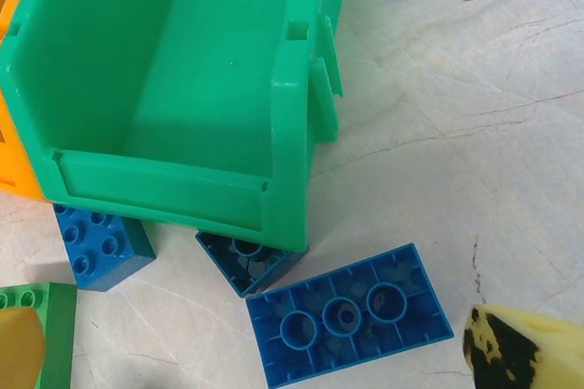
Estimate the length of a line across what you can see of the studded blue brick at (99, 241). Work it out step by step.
Real size ~ 3.6 cm
Edge pixels: (67, 252), (142, 229)
Size in pixels = sqrt((142 - 67)**2 + (252 - 229)**2) = 78 px
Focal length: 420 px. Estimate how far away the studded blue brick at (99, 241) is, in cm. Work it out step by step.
Distance = focal length * real size / size in pixels = 420 * 3.6 / 78 = 19.4 cm
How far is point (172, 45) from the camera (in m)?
0.239
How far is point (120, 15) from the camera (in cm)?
20.8
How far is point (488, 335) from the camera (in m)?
0.084
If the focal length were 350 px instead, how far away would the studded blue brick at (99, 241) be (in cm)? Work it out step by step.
Distance = focal length * real size / size in pixels = 350 * 3.6 / 78 = 16.2 cm
